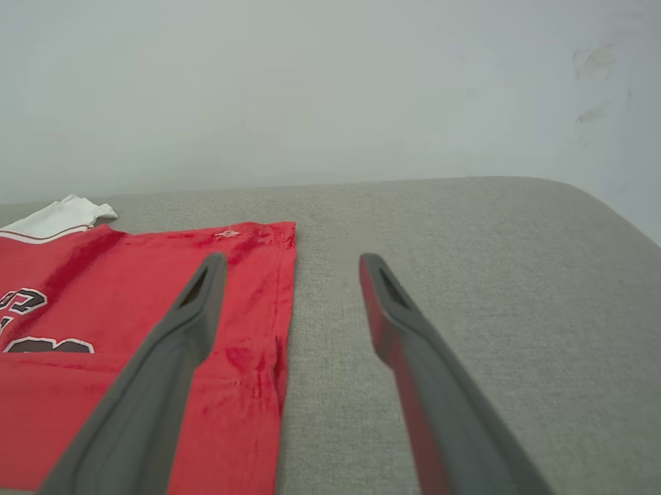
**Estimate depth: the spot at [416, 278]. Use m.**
0.300 m.

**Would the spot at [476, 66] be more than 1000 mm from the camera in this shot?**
No.

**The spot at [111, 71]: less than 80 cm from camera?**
Yes.

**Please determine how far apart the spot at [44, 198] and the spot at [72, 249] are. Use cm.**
49.2 cm.

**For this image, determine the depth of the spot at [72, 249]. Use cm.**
30.4 cm.

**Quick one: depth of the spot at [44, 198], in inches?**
25.0 in.

